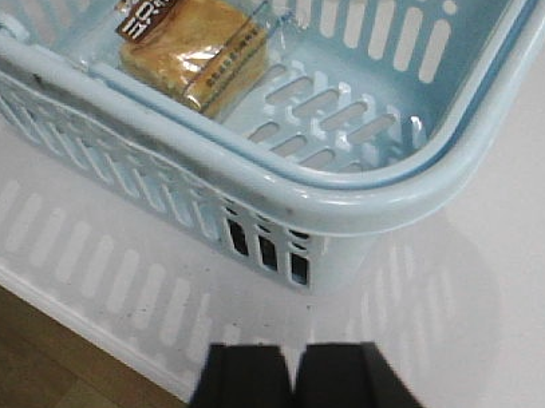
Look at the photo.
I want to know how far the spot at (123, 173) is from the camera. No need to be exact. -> Approx. 39 centimetres
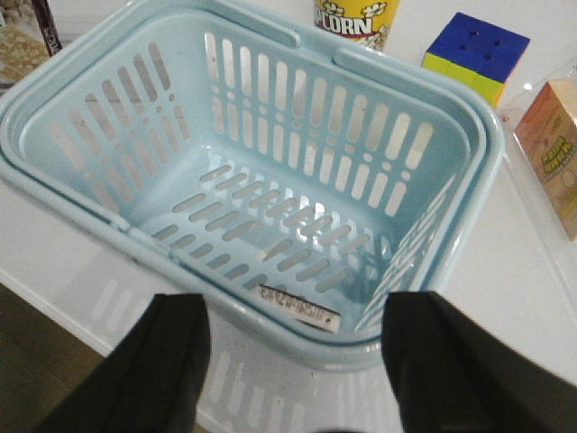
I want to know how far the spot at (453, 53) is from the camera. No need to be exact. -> Approx. 48 centimetres
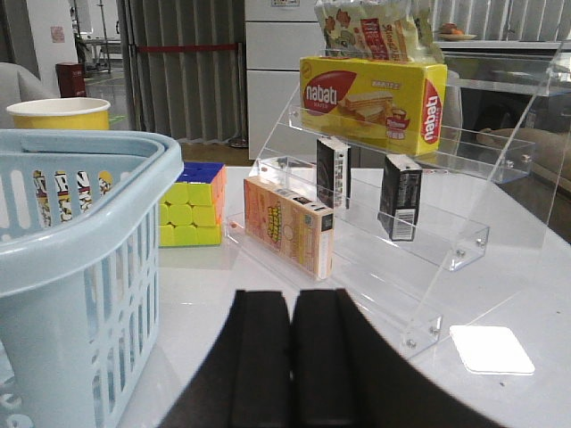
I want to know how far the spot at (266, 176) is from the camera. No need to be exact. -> Approx. 58 centimetres
